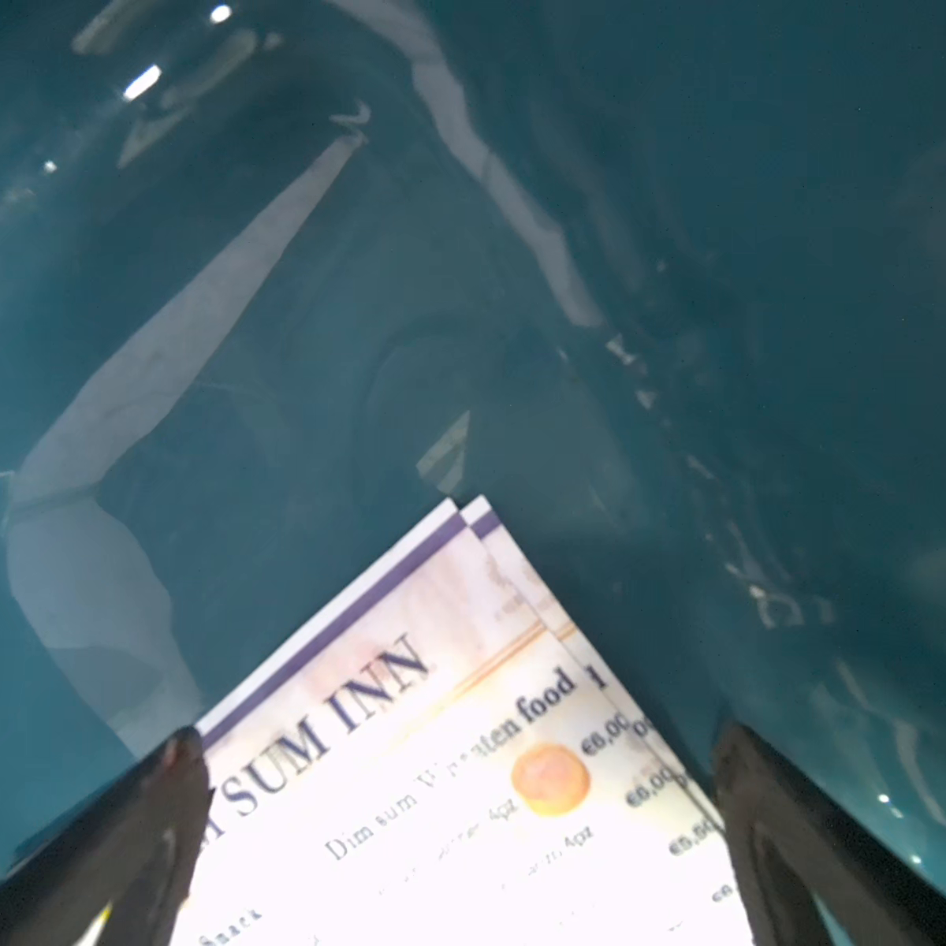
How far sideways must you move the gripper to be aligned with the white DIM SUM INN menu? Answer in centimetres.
left 0.1
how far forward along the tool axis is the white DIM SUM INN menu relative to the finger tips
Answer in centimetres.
0.9
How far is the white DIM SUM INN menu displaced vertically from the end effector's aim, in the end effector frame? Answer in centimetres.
down 2.3
